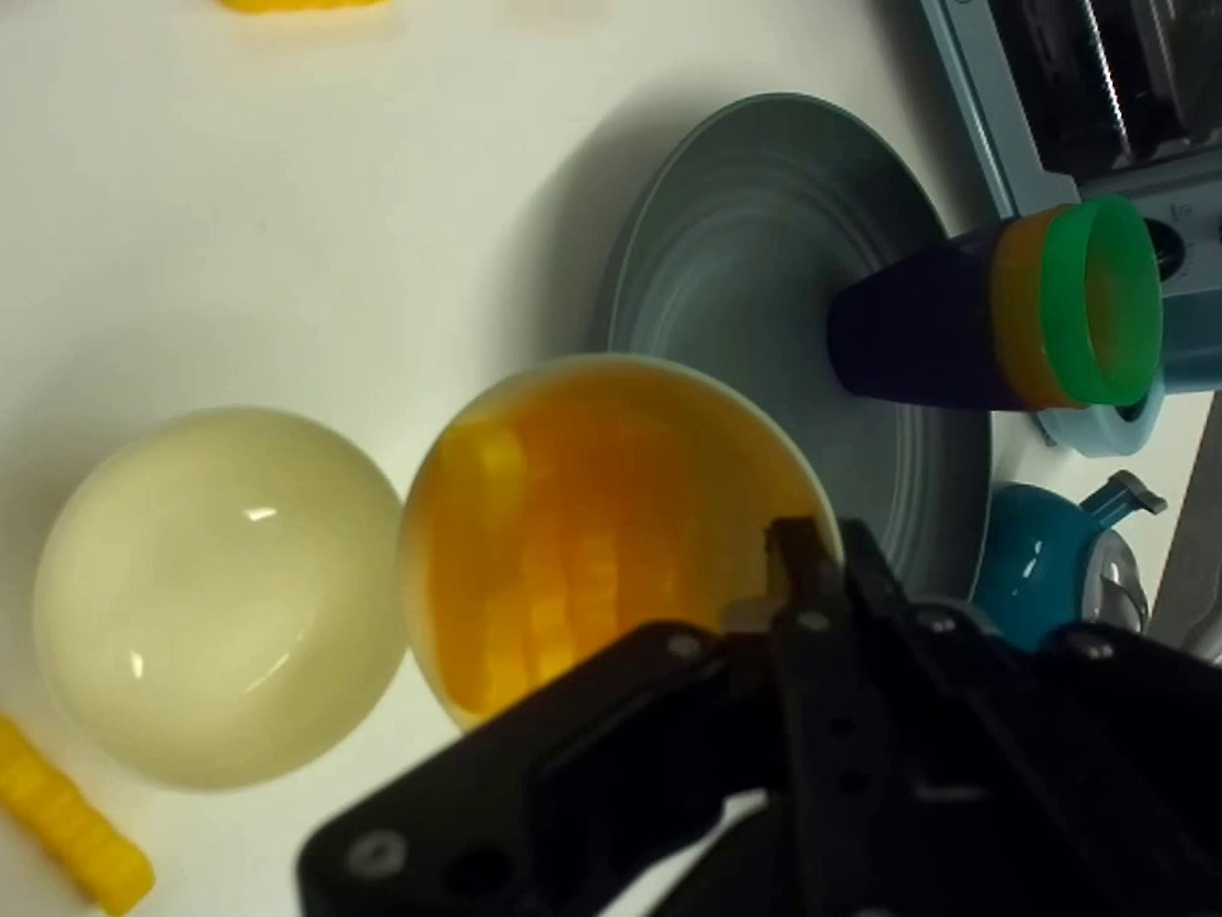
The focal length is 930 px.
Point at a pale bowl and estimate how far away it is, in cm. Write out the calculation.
Pixel: (219, 597)
Endpoints: (208, 410), (227, 790)
Apparent span = √((227 - 208)² + (790 - 410)²) = 380 px
True span ≈ 8.2 cm
Distance = focal length · true span / apparent span = 930 · 8.2 / 380 = 20.1 cm
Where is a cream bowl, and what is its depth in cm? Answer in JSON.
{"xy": [736, 498], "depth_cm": 17.0}
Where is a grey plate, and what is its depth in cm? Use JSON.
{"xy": [703, 280], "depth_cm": 35.6}
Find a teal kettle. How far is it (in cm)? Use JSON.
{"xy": [1032, 562], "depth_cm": 44.2}
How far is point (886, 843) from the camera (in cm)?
7.9
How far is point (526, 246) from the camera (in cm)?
30.5
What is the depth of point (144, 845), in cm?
22.1
